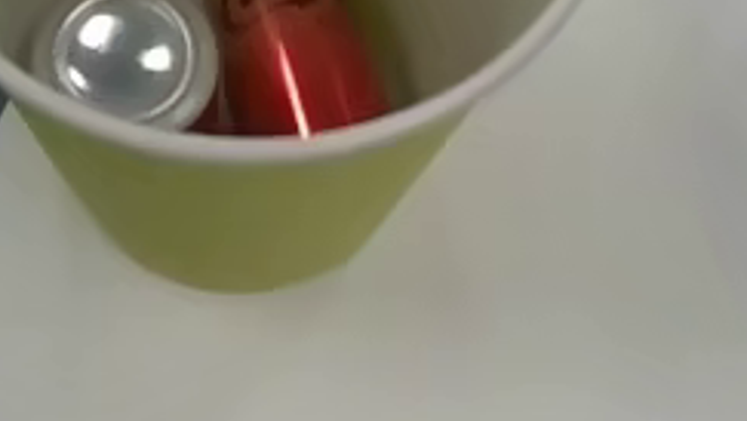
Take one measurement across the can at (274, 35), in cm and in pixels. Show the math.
Physical size ~ 5.6 cm
Edge pixels: (224, 52), (349, 11)
Size in pixels = sqrt((349 - 224)**2 + (52 - 11)**2) = 132 px
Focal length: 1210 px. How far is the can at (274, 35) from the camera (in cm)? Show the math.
Distance from the camera = focal length * physical size / size in pixels = 1210 * 5.6 / 132 = 51.3 cm
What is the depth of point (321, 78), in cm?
48.1
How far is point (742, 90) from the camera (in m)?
0.569
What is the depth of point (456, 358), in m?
0.520
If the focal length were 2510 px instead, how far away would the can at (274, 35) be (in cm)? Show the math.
Distance from the camera = focal length * physical size / size in pixels = 2510 * 5.6 / 132 = 106.5 cm
